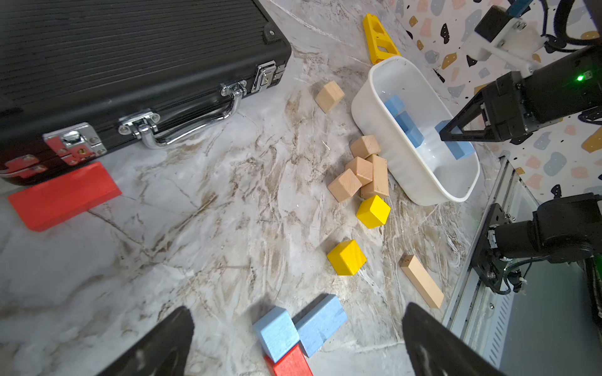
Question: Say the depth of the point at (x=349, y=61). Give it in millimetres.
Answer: 425 millimetres

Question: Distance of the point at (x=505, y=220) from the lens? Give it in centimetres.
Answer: 48.2 centimetres

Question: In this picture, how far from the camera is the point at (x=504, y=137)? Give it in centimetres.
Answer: 25.3 centimetres

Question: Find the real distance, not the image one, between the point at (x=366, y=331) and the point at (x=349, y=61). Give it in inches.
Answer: 17.4 inches

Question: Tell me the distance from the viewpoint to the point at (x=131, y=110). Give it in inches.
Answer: 7.0 inches

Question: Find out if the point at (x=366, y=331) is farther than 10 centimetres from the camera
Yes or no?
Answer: yes

